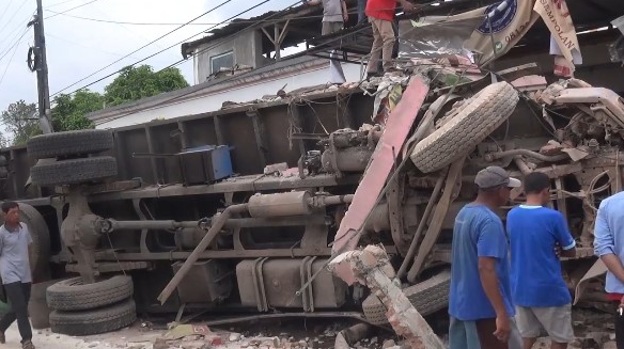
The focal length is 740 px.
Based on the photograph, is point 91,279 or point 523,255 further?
point 91,279

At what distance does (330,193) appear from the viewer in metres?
7.65

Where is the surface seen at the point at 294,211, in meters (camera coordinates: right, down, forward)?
(-0.18, 0.38, 7.41)

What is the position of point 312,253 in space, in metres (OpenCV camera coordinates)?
(0.00, 0.82, 7.70)

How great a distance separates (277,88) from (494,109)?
10.6 meters

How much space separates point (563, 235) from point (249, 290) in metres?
3.97

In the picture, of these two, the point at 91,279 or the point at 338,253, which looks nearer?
the point at 338,253

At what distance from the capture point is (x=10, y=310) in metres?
8.47

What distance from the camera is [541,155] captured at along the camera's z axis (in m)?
6.47

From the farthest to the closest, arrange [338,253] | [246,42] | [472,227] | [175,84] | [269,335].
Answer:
[175,84] > [246,42] > [269,335] > [338,253] > [472,227]

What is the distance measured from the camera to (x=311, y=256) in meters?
7.71

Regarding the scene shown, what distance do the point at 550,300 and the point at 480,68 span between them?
11.5ft

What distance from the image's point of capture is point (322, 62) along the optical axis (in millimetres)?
15308

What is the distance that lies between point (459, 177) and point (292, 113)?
2.51m

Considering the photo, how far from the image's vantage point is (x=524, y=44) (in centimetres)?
1072

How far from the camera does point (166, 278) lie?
9.17 metres

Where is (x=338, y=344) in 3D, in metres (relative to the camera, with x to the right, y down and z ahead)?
(0.24, 1.55, 6.76)

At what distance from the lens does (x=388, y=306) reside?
18.1ft

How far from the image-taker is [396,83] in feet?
24.4

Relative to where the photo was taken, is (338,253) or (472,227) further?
(338,253)

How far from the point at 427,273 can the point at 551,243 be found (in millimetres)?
2258

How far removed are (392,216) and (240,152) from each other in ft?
8.96

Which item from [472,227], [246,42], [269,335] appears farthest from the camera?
[246,42]
